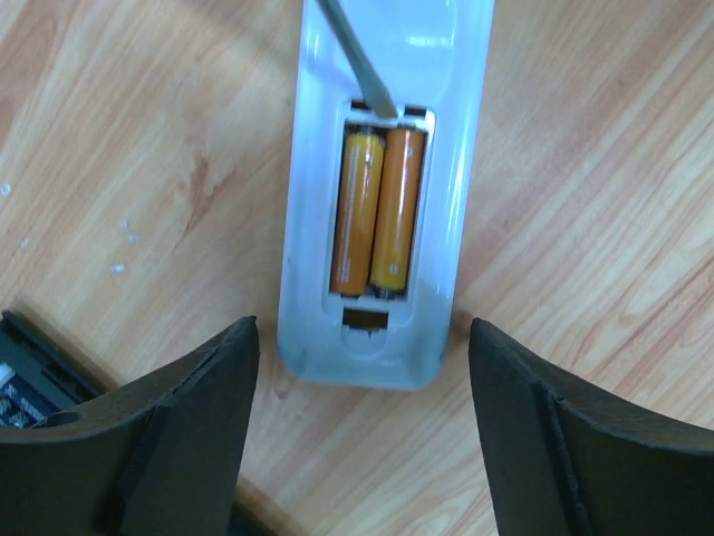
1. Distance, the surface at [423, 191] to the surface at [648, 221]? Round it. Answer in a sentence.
Taking depth into account, the surface at [423, 191] and the surface at [648, 221] are 7 centimetres apart.
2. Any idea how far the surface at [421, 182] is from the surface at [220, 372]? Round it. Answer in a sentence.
Measured in 3D, the distance from the surface at [421, 182] to the surface at [220, 372] is 7 centimetres.
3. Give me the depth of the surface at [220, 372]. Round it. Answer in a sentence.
From the look of it, the surface at [220, 372] is 11 centimetres from the camera.
